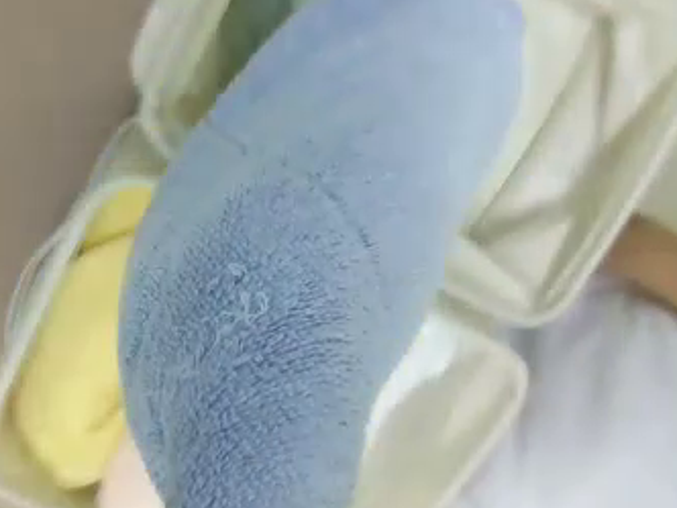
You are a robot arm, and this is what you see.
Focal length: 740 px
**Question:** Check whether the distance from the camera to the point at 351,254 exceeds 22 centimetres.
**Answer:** No.

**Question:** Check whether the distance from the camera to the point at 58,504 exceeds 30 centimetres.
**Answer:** Yes.

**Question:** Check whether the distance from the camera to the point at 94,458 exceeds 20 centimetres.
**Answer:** Yes.

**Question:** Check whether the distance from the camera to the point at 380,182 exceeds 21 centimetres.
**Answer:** No.

